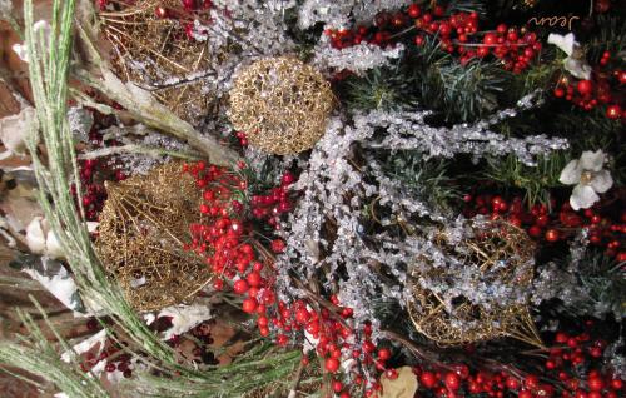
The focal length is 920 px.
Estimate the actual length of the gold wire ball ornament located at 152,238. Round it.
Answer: 4 inches
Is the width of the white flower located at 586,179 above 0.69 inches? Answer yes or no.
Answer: yes
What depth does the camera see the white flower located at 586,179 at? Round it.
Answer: 26 inches
